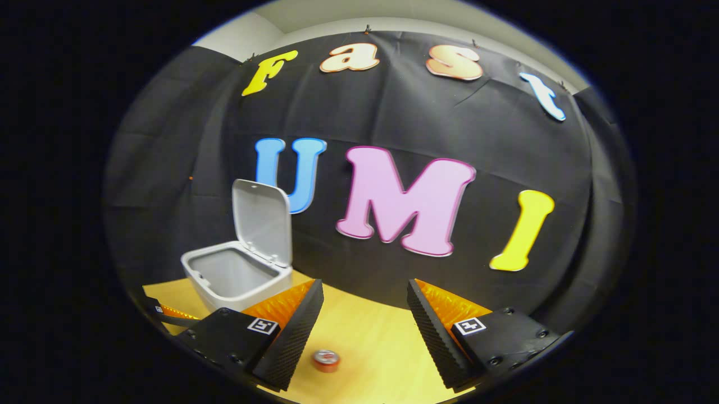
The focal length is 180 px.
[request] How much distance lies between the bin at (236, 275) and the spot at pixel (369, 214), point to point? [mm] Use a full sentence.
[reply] The distance separating the bin at (236, 275) and the spot at pixel (369, 214) is roughly 437 mm.
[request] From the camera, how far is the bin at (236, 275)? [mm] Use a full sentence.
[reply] Seen from the camera, the bin at (236, 275) lies at a depth of 360 mm.
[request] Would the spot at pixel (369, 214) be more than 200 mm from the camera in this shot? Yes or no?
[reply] yes
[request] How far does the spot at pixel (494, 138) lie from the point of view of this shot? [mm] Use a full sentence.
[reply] Along the camera's viewing axis, the spot at pixel (494, 138) is 368 mm out.
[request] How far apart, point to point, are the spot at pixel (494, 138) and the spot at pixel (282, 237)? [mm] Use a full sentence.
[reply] The straight-line distance between the spot at pixel (494, 138) and the spot at pixel (282, 237) is 608 mm.
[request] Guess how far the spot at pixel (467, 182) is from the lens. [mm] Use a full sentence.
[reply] The camera sees the spot at pixel (467, 182) at a depth of 412 mm.
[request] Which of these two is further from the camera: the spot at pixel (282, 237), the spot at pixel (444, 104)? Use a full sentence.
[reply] Looking at the spot at pixel (282, 237) and the spot at pixel (444, 104), the one further back is the spot at pixel (444, 104).
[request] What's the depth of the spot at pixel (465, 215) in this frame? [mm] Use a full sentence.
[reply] From the lens, the spot at pixel (465, 215) is about 430 mm away.
